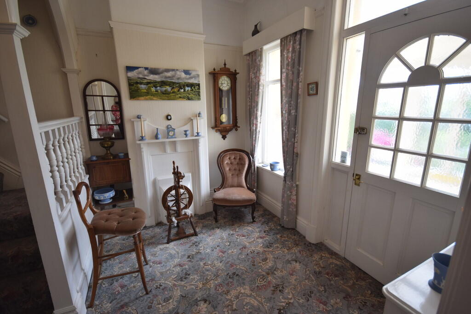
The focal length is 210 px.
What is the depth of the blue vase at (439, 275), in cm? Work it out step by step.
Edge pixels: (442, 253), (433, 290)
Real size: about 14.8 cm
Size in the image = sqrt((442 - 433)^2 + (290 - 253)^2) = 38 px
Depth = focal length * real size / size in the image = 210 * 14.8 / 38 = 81.8 cm
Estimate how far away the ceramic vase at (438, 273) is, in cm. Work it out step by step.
Edge pixels: (442, 253), (433, 290)
Real size: about 14.8 cm
Size in the image = sqrt((442 - 433)^2 + (290 - 253)^2) = 38 px
Depth = focal length * real size / size in the image = 210 * 14.8 / 38 = 81.8 cm
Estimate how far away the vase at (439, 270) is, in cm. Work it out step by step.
Edge pixels: (442, 253), (433, 290)
Real size: about 14.8 cm
Size in the image = sqrt((442 - 433)^2 + (290 - 253)^2) = 38 px
Depth = focal length * real size / size in the image = 210 * 14.8 / 38 = 81.8 cm
